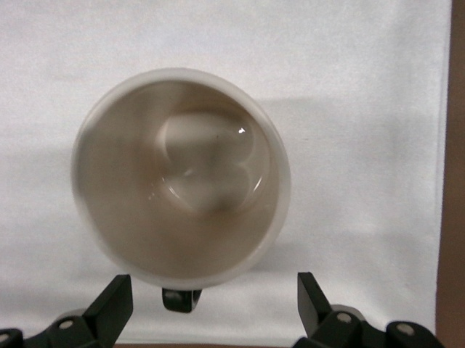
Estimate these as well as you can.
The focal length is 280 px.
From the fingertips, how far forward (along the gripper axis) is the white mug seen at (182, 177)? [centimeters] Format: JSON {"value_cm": 3.9}
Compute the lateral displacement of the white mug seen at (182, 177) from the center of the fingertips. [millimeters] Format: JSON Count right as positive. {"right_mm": -25}
